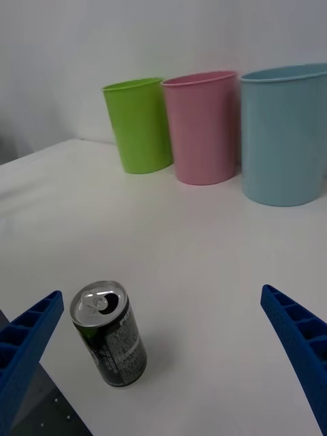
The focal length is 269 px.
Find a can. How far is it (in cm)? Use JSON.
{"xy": [110, 334], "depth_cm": 23.1}
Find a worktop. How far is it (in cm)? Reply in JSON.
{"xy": [171, 224], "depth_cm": 51.0}
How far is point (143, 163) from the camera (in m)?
0.731
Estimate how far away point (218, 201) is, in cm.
56.1
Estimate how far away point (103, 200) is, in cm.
64.0
